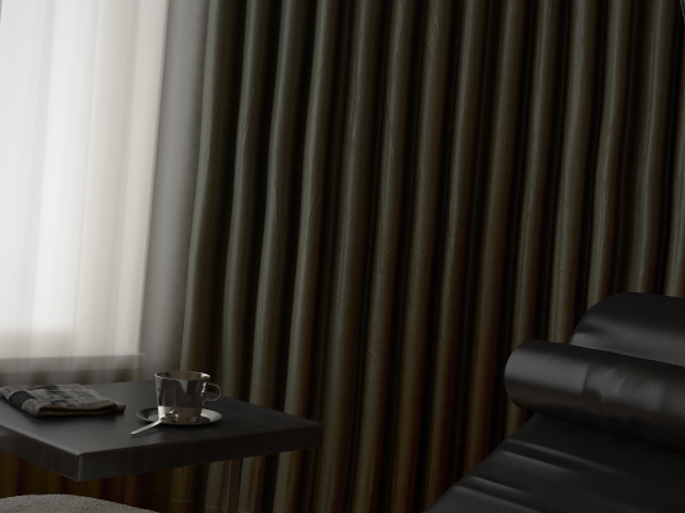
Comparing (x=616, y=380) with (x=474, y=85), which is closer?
(x=616, y=380)

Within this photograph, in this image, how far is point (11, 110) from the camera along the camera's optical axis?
2.75m

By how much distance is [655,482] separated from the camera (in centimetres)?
173

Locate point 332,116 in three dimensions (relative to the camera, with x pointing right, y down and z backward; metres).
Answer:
(-0.03, -0.37, -2.88)

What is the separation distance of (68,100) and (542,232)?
1261mm

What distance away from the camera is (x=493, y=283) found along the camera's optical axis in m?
2.84

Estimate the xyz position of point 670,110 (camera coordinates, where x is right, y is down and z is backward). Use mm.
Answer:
(858, -382, -2771)

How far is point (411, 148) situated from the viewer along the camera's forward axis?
2888 mm

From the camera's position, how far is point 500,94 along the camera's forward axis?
2.81 m

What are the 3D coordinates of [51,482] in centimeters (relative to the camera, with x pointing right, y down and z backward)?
(-72, 56, -285)

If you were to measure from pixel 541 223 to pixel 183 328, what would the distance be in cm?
101

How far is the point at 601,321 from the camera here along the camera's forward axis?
2.05m

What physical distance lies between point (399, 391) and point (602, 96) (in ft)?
3.07

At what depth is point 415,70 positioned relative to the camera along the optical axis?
2875 millimetres

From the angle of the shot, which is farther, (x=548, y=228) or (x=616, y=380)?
(x=548, y=228)

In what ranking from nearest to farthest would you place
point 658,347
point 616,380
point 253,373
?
point 616,380, point 658,347, point 253,373

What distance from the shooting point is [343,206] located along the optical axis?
2841 millimetres

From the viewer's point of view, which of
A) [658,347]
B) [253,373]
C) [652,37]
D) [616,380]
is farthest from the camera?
[253,373]

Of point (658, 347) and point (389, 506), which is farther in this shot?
point (389, 506)

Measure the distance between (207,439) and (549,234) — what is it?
4.32 feet

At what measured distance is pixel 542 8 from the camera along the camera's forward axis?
2.78 metres

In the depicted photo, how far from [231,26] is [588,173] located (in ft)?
3.36

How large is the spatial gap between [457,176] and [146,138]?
2.75 feet
